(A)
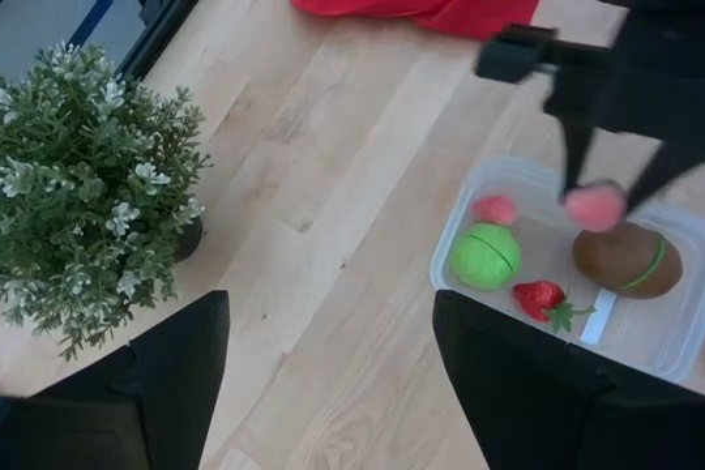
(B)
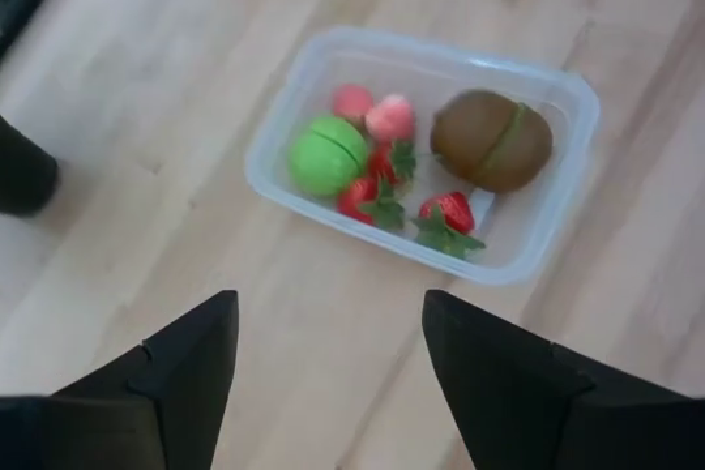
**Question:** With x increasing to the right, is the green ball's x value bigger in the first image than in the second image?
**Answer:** yes

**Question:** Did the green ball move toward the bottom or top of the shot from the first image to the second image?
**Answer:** top

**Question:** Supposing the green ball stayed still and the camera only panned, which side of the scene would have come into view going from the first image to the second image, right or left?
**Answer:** right

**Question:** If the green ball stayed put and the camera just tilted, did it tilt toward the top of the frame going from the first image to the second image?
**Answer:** no

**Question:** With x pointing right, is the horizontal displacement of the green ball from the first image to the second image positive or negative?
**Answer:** negative

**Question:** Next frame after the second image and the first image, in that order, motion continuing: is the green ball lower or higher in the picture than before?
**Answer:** lower

